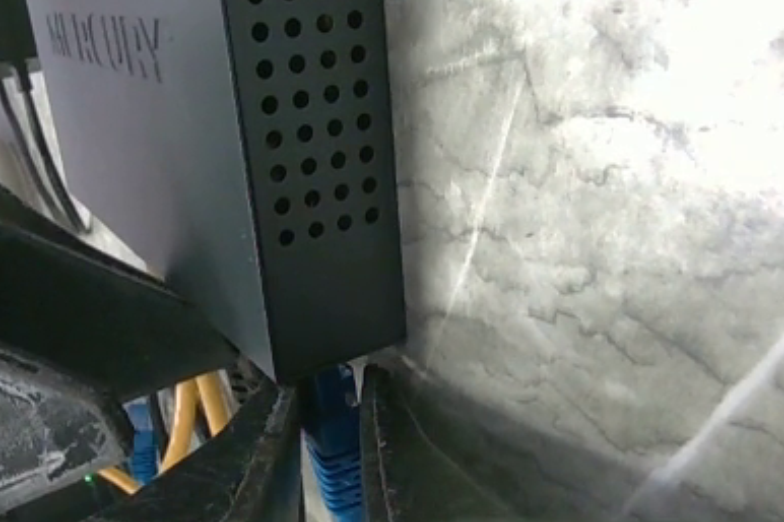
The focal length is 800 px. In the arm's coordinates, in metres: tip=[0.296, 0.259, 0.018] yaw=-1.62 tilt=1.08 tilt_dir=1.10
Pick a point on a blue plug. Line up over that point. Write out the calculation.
Blue plug: pixel (336, 423)
Where the gripper would land: (332, 385)
Offset right in the image ≈ 0.006 m
Offset up in the image ≈ -0.004 m
Image right, in the arm's axes = (cos(yaw), sin(yaw)) = (cos(-1.62), sin(-1.62)) = (-0.049, -0.999)
Image up, in the arm's axes = (-sin(yaw), cos(yaw)) = (0.999, -0.049)
Move = offset right × image right + offset up × image up = 0.006 × (-0.049, -0.999) + (-0.004) × (0.999, -0.049) = (-0.004, -0.006) m
Goal = tip + move = (0.296, 0.259) + (-0.004, -0.006) = (0.292, 0.253) m
Length of the move = √((-0.004)² + (-0.006)²) = 0.007 m
Lined up before moving (within 0.02 m)? 0.007 < 0.02, so yes
